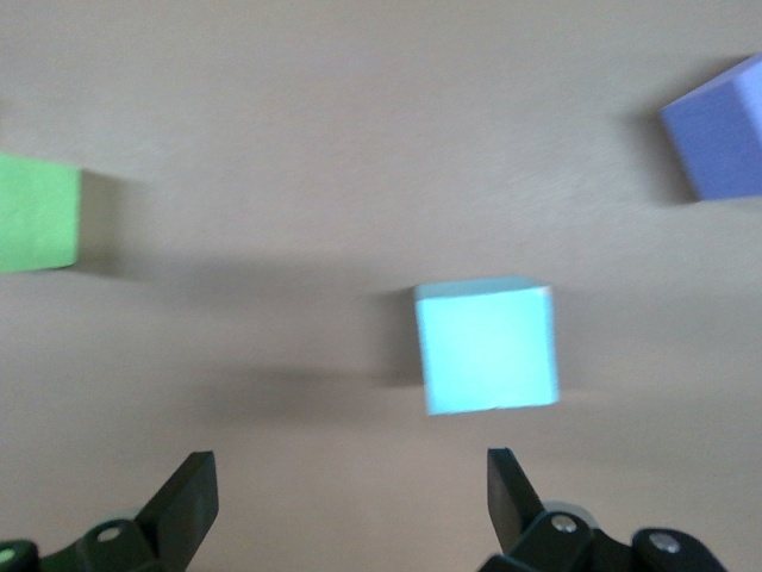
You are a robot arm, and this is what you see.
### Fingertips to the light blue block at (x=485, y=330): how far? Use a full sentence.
The separation between the fingertips and the light blue block at (x=485, y=330) measures 8.7 centimeters.

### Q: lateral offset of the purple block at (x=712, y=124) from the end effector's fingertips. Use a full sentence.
The left/right displacement of the purple block at (x=712, y=124) relative to the tool tip is 17.3 centimeters to the right.

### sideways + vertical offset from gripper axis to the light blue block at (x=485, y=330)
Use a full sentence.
The in-plane displacement from the gripper axis to the light blue block at (x=485, y=330) amounts to 5.9 centimeters to the right and 3.4 centimeters up.

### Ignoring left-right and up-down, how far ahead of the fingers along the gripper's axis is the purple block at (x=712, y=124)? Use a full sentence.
Projected onto the approach axis, the distance from the fingertips to the purple block at (x=712, y=124) comes to 7.4 centimeters.

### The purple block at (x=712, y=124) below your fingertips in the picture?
No.

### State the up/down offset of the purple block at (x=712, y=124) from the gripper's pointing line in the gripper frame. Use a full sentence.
In the gripper frame, the vertical correction needed to align with the purple block at (x=712, y=124) is 13.2 centimeters up.

